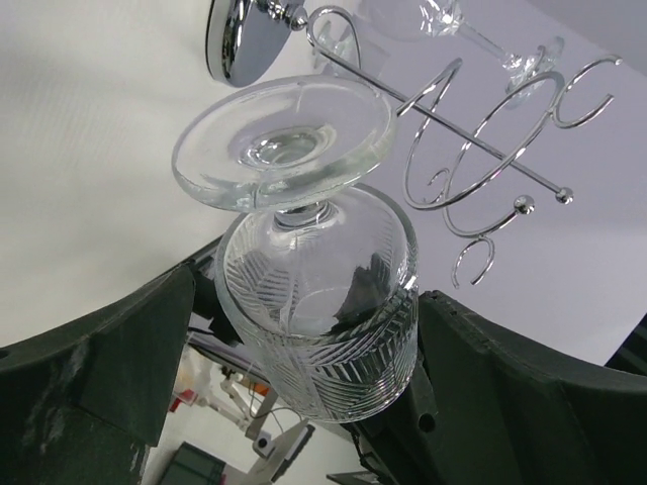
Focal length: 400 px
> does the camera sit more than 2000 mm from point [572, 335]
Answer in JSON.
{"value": false}
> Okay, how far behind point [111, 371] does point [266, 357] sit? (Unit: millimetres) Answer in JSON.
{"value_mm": 50}
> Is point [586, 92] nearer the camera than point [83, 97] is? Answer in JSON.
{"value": false}
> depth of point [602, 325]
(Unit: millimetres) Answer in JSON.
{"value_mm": 915}
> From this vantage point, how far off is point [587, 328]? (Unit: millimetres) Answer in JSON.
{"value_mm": 920}
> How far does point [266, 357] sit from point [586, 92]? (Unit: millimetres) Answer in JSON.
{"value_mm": 931}
